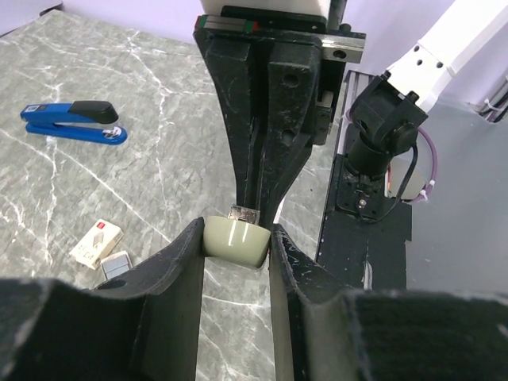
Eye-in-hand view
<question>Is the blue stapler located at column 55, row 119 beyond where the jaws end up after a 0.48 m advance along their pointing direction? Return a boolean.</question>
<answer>False</answer>
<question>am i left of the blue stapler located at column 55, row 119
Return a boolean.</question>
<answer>False</answer>
